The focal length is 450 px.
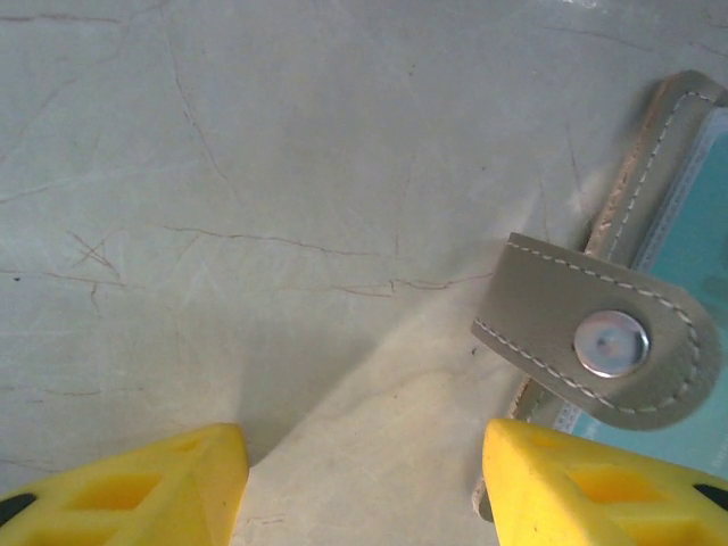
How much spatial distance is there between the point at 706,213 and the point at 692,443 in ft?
0.182

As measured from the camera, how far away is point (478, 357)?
0.319 feet

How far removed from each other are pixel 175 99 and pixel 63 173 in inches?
0.91

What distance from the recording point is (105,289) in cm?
8.1

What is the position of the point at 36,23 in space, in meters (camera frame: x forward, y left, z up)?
(0.070, 0.051, 0.040)

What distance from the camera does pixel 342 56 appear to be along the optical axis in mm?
79

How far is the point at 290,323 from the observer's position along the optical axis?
0.088m

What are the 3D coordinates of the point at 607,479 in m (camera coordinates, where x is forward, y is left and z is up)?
(0.070, -0.040, -0.033)

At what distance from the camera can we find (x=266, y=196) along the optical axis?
0.270 feet

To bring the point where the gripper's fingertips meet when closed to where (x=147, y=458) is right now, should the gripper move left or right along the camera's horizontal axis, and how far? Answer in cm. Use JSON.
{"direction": "left", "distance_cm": 3.6}

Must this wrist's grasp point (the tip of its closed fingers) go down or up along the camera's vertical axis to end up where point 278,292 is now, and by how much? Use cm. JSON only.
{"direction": "up", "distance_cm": 3.2}

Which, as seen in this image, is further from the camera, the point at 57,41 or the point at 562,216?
the point at 562,216

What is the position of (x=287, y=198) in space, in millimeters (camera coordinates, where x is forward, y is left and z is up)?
(83, 13, 14)

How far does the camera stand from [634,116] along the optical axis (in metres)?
0.091

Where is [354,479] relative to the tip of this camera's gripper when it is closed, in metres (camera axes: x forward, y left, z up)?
(0.006, 0.002, -0.010)

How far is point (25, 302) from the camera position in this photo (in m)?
0.079

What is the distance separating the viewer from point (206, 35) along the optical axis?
75mm

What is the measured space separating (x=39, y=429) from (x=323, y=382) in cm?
5.5

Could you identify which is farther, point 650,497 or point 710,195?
point 710,195

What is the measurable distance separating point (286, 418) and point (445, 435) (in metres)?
0.036

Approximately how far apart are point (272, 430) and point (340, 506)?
0.082 ft

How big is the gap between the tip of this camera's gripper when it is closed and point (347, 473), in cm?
1.1

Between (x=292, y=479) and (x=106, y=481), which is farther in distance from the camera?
(x=292, y=479)

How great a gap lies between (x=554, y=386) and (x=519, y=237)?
0.091ft

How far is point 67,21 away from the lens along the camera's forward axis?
7.1 centimetres
